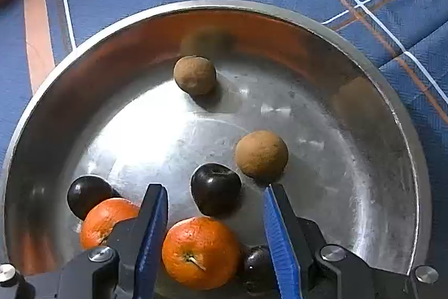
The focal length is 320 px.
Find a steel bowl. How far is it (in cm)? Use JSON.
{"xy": [388, 117], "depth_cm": 14.0}
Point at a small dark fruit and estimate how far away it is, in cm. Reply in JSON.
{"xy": [256, 268], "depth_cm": 13.3}
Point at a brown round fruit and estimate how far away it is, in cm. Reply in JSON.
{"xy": [262, 154], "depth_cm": 15.4}
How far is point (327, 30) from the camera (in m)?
0.163
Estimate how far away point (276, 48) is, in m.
0.181
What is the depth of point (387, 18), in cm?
19.6
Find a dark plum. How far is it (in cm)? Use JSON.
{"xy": [215, 189], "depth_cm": 15.2}
